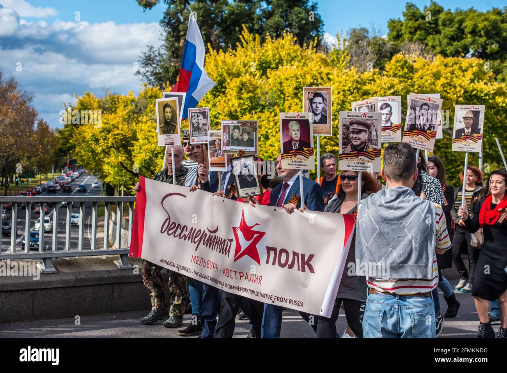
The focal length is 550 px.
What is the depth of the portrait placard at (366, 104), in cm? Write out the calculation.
Opposite edges: (351, 105), (378, 105)
Physical span ≈ 31.8 cm
Span in the image = 378 - 351 = 27 px
Depth = focal length * physical span / span in the image = 550 * 31.8 / 27 = 647.8 cm
